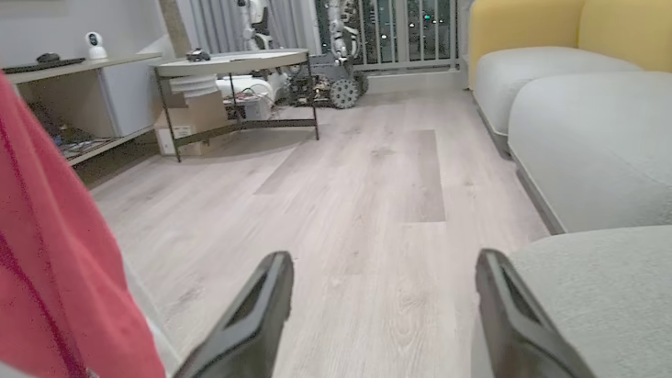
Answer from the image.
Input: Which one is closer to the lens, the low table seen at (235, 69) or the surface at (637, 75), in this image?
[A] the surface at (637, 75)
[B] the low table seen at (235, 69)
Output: [A] the surface at (637, 75)
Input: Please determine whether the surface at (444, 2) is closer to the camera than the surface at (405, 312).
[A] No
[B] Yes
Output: [A] No
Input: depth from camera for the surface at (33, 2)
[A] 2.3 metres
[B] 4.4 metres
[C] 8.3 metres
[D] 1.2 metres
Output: [A] 2.3 metres
